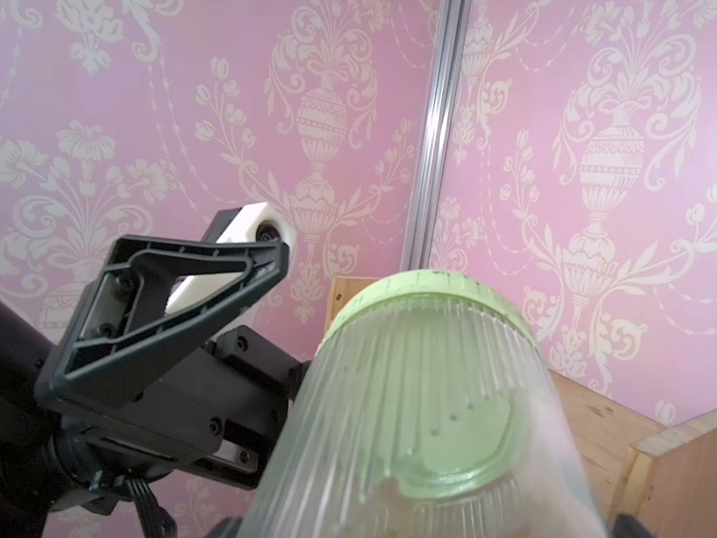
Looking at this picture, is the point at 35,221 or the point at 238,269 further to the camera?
the point at 35,221

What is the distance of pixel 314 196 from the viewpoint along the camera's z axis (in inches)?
27.12

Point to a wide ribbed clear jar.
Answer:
[424,426]

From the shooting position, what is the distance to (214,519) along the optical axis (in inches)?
27.89

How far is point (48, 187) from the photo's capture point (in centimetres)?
53.2

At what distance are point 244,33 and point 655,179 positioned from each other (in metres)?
0.53

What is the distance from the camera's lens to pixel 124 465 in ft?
0.69

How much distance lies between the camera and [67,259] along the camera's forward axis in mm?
553

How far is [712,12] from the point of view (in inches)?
16.39

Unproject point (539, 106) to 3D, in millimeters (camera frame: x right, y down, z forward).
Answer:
(262, -216, 597)

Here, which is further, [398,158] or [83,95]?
[398,158]

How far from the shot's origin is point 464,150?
723mm

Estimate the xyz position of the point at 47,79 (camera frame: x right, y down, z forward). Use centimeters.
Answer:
(-31.8, -18.2, 51.4)

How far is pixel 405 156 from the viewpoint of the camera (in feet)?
2.48

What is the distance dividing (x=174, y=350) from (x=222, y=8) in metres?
0.54

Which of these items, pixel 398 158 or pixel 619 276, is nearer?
pixel 619 276

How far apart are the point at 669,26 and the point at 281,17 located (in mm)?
478

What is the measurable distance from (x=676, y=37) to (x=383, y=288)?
528mm
